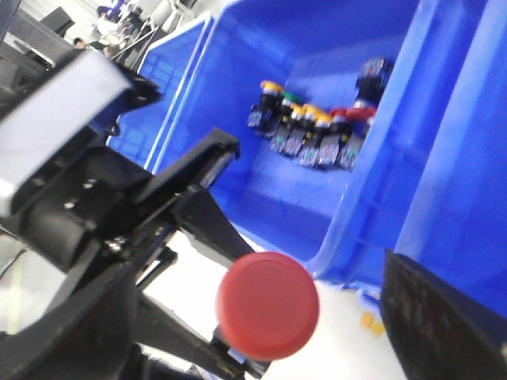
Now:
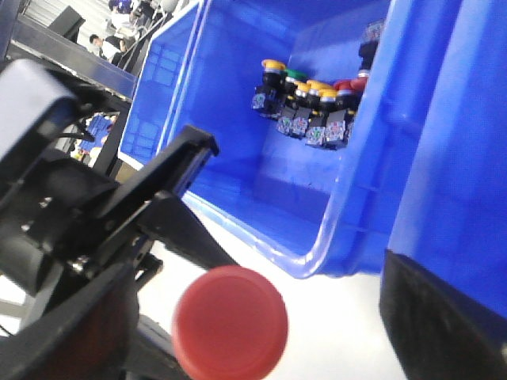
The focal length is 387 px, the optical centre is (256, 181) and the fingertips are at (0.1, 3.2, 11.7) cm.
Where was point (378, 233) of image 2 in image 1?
[376, 246]
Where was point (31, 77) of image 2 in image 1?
[102, 67]
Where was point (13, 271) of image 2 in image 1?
[46, 245]
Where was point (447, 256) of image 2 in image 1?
[444, 266]
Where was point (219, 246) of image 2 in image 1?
[243, 240]
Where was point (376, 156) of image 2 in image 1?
[379, 176]
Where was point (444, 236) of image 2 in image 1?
[443, 248]
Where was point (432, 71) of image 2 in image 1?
[435, 107]
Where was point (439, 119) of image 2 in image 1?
[445, 146]
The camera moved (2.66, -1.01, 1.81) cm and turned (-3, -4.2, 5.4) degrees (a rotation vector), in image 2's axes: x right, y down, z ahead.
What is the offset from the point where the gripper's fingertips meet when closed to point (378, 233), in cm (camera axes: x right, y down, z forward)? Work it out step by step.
Same point in image 1: (376, 246)
Lens distortion: small
Corrected for the turn = (376, 246) rotated by (3, 4.2, -5.4) degrees = (412, 214)
Parallax in x = 412 - 378 = 34 px
Pixels from centre = 412 - 256 = 156 px
Depth = (focal length * move right - pixels from centre * move ahead) / parallax = (387 * 2.66 - 156 * 1.81) / 34 = (1029.42 - 282.36) / 34 = 747.06 / 34 = 22.0 cm
Right of the camera = (x - centre x) * depth / focal length = (378 - 256) * 22.0 / 387 = 6.9 cm
Down from the camera = (y - centre y) * depth / focal length = (233 - 181) * 22.0 / 387 = 3.0 cm
Offset = (right, down, depth) - fingertips = (6.9, 3.0, 22.0) - (0.1, 3.2, 11.7) = (6.8, -0.2, 10.3) cm
Between the fingers? no
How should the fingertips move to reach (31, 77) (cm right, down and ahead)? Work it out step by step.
Same point in image 1: (102, 67)
Lens distortion: small
Corrected for the turn = (102, 67) rotated by (3, 4.2, -5.4) degrees = (121, 62)
Parallax in x = 121 - 31 = 90 px
Pixels from centre = 121 - 256 = -135 px
Depth = (focal length * move right - pixels from centre * move ahead) / parallax = (387 * 2.66 - (-135) * 1.81) / 90 = (1029.42 - (-244.35)) / 90 = 1273.77 / 90 = 14.2 cm
Right of the camera = (x - centre x) * depth / focal length = (31 - 256) * 14.2 / 387 = -8.3 cm
Down from the camera = (y - centre y) * depth / focal length = (77 - 181) * 14.2 / 387 = -3.8 cm
Offset = (right, down, depth) - fingertips = (-8.3, -3.8, 14.2) - (0.1, 3.2, 11.7) = (-8.4, -7.0, 2.5) cm
Between the fingers? no
